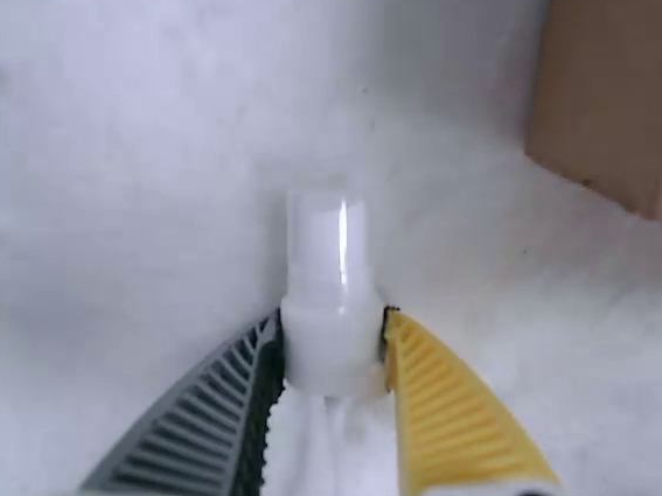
Taking depth into account, what's the distance between point 180,145 and point 244,353?
(A) 4.6 cm
(B) 10.1 cm
Answer:
(A) 4.6 cm
Taking depth into account, what's the distance between point 283,153 and point 612,439?
(A) 2.7 cm
(B) 10.7 cm
(C) 5.4 cm
Answer:
(B) 10.7 cm
Compute the norm of the vector from point 175,202 to point 342,245.
(A) 3.9 cm
(B) 2.2 cm
Answer:
(A) 3.9 cm
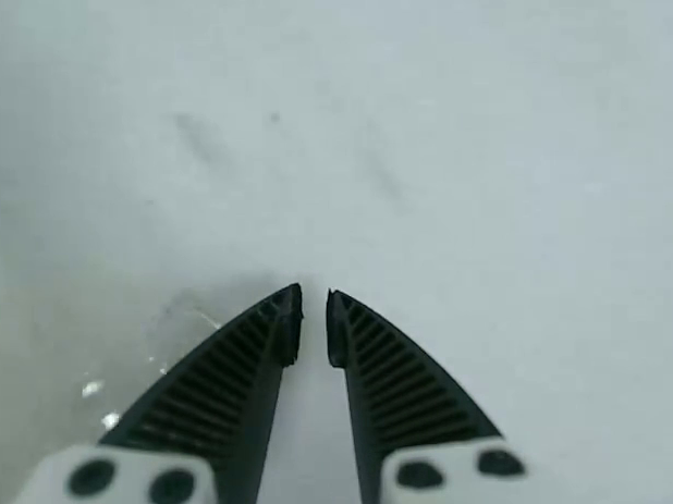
Taking depth into account, what's the distance between point 290,303 and point 294,41?
(A) 51.8 cm
(B) 14.8 cm
(C) 7.9 cm
(D) 27.7 cm
Answer:
(C) 7.9 cm
Taking depth into account, what's the distance between point 13,9 and point 476,266?
(A) 8.2 cm
(B) 16.1 cm
Answer:
(B) 16.1 cm
Compute the norm of the vector from point 33,330 to point 269,75.
(A) 17.3 cm
(B) 10.8 cm
Answer:
(B) 10.8 cm
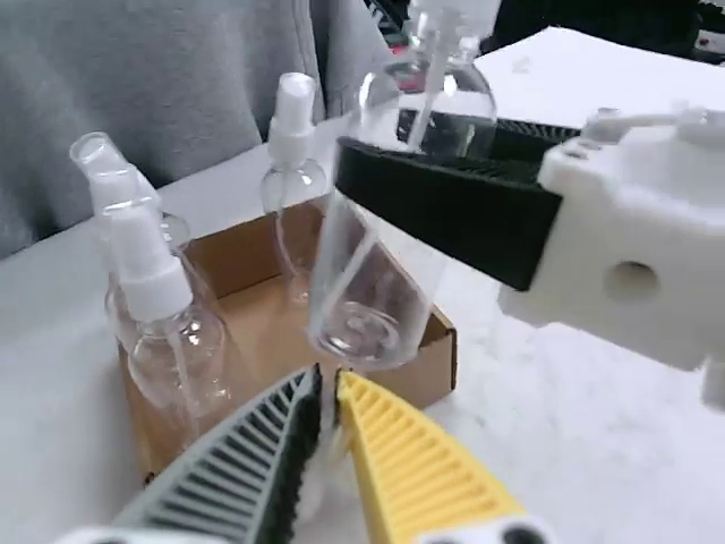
Taking depth into account, what's the distance between point 681,441 and point 159,517?
(A) 24.6 cm
(B) 14.9 cm
(C) 9.1 cm
Answer:
(A) 24.6 cm
Taking depth into account, what's the distance between point 598,150 and point 708,316?
(A) 1.8 cm
(B) 13.5 cm
(C) 6.9 cm
(D) 3.5 cm
Answer:
(D) 3.5 cm
Compute the norm of the vector from point 19,181 to point 436,109.
(A) 61.4 cm
(B) 151.5 cm
(C) 96.4 cm
(D) 39.1 cm
Answer:
(D) 39.1 cm
